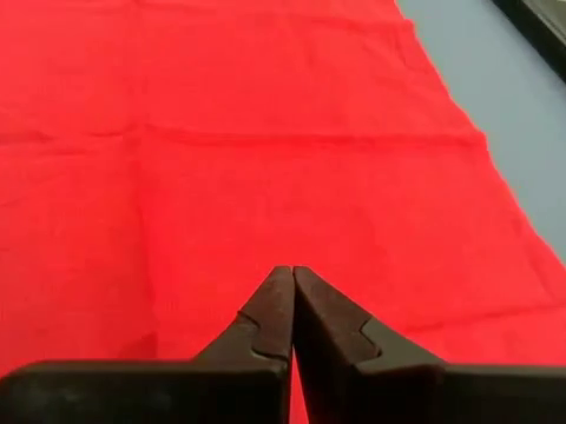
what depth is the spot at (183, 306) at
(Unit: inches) 6.2
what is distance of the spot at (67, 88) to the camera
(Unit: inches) 7.7
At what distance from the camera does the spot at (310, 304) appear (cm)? 8.2
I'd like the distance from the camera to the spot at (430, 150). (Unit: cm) 25.2
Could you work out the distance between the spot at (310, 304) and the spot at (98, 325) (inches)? 4.0
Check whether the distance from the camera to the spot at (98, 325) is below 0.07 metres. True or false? False
